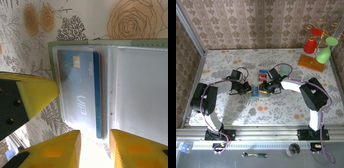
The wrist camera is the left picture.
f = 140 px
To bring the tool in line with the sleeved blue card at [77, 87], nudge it left.
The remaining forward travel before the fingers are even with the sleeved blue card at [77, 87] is 5.4 centimetres.
